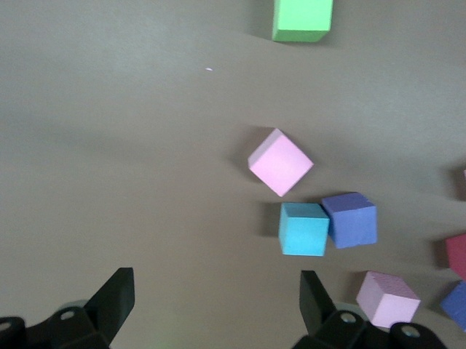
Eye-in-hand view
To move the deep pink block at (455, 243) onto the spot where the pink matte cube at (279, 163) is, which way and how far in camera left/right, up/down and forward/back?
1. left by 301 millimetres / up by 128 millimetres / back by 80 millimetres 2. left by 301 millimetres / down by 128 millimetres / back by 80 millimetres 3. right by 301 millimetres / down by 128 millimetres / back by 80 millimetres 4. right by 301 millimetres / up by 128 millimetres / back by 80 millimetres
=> 1
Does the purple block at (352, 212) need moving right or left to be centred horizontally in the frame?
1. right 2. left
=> 2
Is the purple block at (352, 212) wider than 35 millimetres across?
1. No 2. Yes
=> 2
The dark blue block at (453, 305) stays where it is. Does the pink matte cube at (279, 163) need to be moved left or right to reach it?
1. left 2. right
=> 2
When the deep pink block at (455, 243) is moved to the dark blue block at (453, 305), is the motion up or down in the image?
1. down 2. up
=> 1
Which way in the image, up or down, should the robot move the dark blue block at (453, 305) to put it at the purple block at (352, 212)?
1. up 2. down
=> 1
